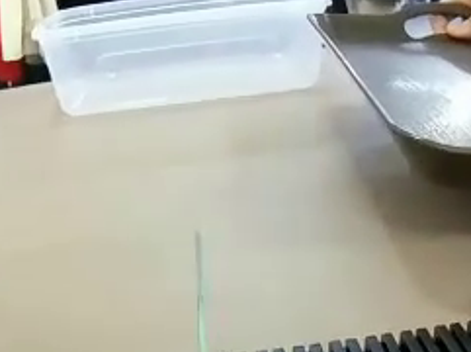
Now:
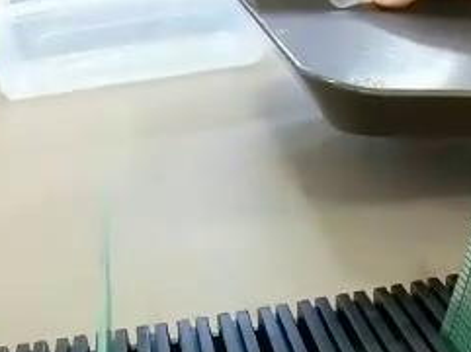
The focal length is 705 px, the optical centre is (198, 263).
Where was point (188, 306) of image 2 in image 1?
[264, 336]
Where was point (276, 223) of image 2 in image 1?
[338, 255]
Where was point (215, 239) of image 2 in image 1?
[282, 269]
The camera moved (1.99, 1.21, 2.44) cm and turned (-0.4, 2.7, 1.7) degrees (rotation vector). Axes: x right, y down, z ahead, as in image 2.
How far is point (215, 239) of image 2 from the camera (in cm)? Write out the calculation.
Same point in image 1: (282, 269)
Lens distortion: small
Without the rotation = (282, 269) rotated by (0.4, -2.7, -1.7) degrees = (249, 262)
Shift in x = 249 − 215 = 34 px
Pixels from centre = 249 − 198 = 51 px
Depth = (focal length × move right − pixels from centre × move ahead) / shift = (705 × 1.99 − 51 × 2.44) / 34 = (1402.95 − 124.44) / 34 = 1278.51 / 34 = 37.6 cm
